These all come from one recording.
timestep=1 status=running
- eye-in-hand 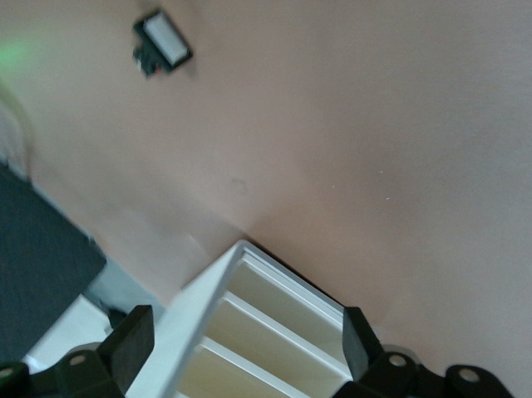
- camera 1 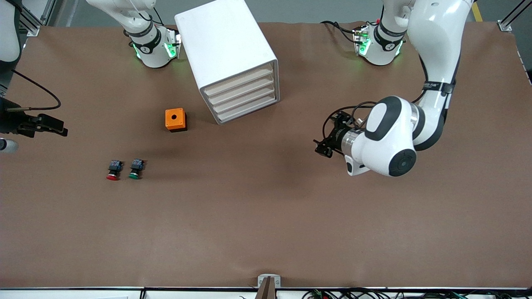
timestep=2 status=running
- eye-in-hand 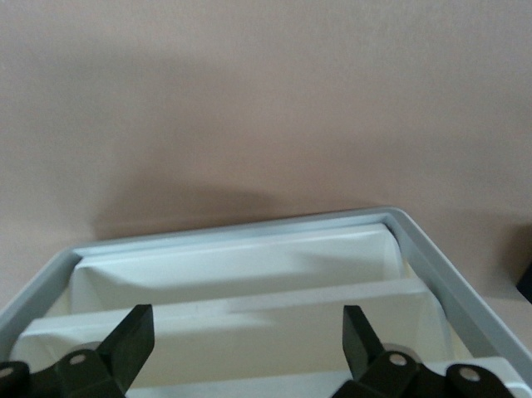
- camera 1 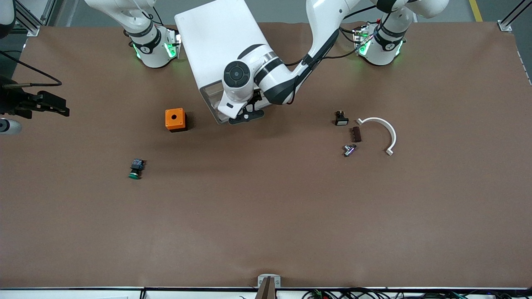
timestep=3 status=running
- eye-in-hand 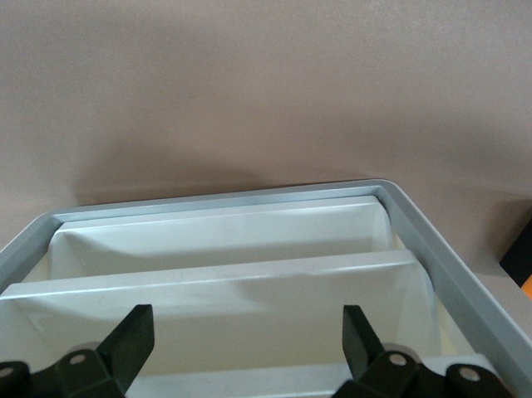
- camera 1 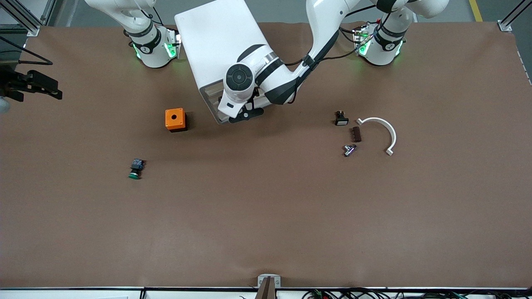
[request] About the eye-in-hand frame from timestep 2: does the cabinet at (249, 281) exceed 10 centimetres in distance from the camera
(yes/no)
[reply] Yes.
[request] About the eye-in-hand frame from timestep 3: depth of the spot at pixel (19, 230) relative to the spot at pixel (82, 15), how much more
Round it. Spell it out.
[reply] Eight centimetres.
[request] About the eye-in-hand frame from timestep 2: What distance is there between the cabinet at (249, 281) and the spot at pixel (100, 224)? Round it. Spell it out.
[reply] Fourteen centimetres.
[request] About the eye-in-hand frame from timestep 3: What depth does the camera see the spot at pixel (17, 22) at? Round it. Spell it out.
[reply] Twenty centimetres.
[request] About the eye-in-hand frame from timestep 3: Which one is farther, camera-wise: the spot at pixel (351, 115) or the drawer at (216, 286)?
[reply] The spot at pixel (351, 115).
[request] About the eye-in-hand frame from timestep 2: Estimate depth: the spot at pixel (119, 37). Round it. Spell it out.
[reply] Twenty-one centimetres.
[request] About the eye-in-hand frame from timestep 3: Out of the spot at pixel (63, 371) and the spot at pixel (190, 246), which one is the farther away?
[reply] The spot at pixel (190, 246).
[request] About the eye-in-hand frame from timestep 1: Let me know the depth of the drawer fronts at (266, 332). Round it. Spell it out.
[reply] Forty-six centimetres.
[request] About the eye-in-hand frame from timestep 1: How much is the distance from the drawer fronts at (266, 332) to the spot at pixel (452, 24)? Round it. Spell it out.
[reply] Forty-one centimetres.
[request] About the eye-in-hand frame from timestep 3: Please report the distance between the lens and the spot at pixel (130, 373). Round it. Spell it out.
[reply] Thirteen centimetres.
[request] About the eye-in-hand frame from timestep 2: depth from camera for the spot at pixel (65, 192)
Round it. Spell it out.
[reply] Twenty-six centimetres.
